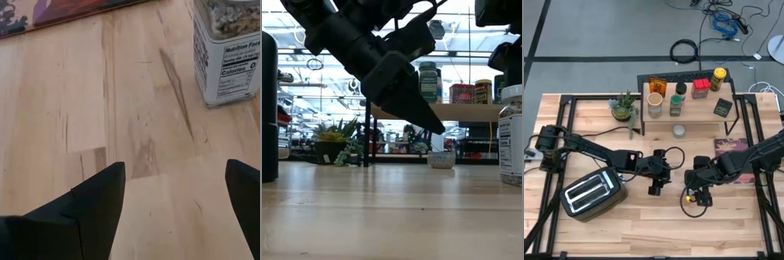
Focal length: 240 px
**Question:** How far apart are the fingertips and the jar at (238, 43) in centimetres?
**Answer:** 7.9

